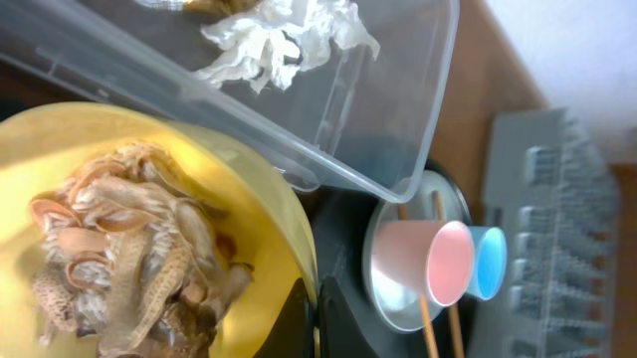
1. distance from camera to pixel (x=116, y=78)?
0.197m
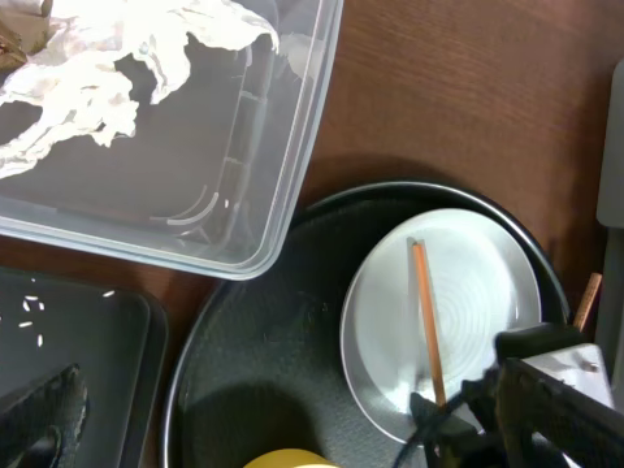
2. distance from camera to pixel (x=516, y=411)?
0.090m
